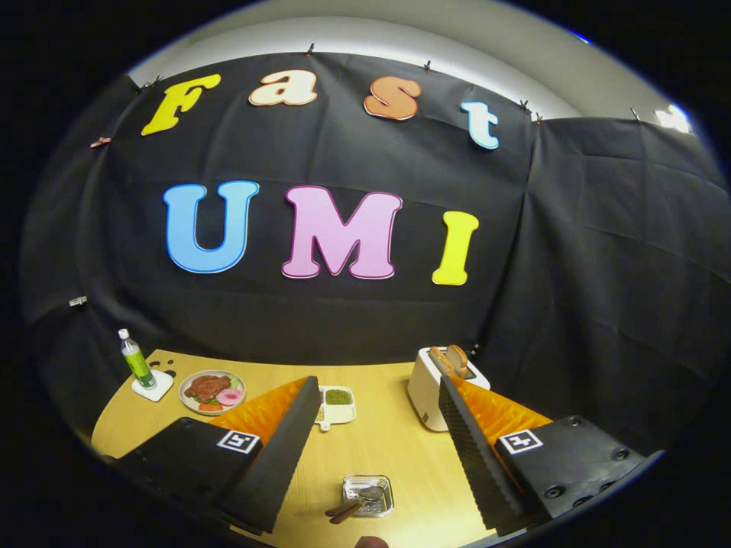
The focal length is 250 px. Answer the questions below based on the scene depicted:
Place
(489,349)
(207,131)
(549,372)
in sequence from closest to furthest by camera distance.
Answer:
1. (207,131)
2. (549,372)
3. (489,349)

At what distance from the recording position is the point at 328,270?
753mm

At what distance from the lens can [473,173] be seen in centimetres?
80.4

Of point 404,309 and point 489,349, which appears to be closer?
point 404,309

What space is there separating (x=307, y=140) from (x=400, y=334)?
2.662 feet

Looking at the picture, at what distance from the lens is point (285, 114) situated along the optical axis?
1.967ft

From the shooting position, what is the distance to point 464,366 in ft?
1.528

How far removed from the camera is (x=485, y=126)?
0.775 m

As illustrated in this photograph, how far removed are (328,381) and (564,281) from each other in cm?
94.5

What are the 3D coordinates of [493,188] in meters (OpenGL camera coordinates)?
(0.496, 0.397, -0.842)

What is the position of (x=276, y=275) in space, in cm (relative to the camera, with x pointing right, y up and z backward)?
(-26.5, -0.5, -71.8)

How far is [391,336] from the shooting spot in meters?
0.862

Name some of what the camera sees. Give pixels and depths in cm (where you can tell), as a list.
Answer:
- wooden counter (379, 449): 39.7 cm
- small white dish (338, 404): 53.6 cm
- white coaster (155, 391)
- white toaster (426, 390): 48.3 cm
- green bottle (136, 359)

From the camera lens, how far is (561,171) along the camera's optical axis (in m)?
0.769

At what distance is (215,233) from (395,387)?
73.2 centimetres

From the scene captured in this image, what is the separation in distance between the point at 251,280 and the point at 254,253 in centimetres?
9.2

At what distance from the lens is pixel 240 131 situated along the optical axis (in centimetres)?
57.9

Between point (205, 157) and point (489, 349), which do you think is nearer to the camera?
point (205, 157)
